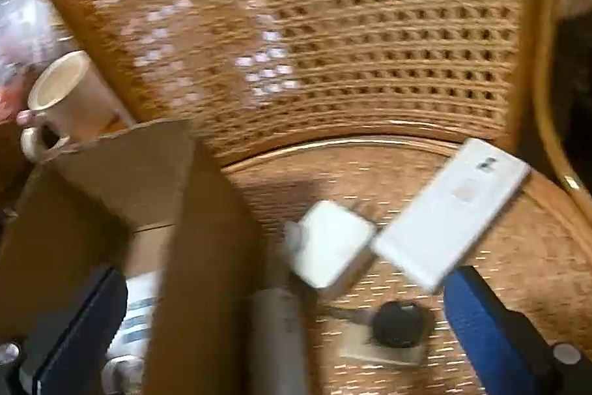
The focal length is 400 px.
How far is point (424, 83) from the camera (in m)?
0.259
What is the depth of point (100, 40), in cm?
28.8
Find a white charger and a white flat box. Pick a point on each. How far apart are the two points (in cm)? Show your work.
White charger: pixel (331, 251), depth ≈ 23.6 cm
White flat box: pixel (454, 222), depth ≈ 22.5 cm
Offset across the image ≈ 7.6 cm
Depth offset = 23.6 − 22.5 = 1.1 cm
Total distance = √(offset across the image² + depth offset²) = √(7.6² + 1.1²) = 7.7 cm
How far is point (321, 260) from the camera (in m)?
0.235
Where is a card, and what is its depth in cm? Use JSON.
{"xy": [358, 348], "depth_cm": 21.1}
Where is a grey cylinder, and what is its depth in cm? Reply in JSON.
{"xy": [284, 382], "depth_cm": 18.9}
